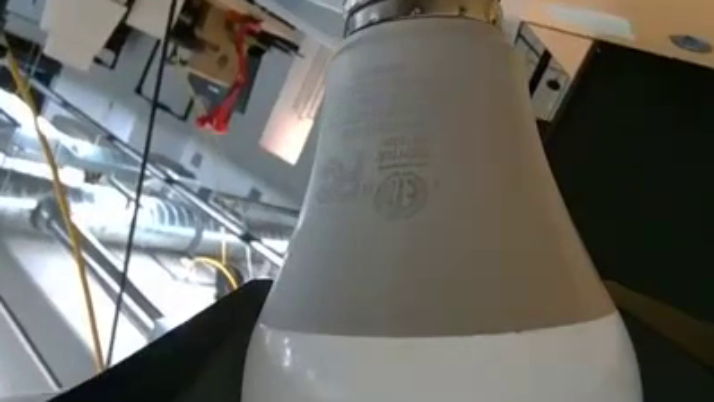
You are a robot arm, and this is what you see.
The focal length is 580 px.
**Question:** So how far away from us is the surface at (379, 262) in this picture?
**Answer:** 0.084 metres.

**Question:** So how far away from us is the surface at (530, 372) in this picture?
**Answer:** 0.077 metres.

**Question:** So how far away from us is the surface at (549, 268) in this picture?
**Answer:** 0.083 metres.

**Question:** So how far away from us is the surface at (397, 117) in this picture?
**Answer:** 0.091 metres.

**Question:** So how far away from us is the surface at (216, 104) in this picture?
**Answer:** 2.669 metres.

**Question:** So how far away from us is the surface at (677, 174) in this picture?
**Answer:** 1.065 metres.

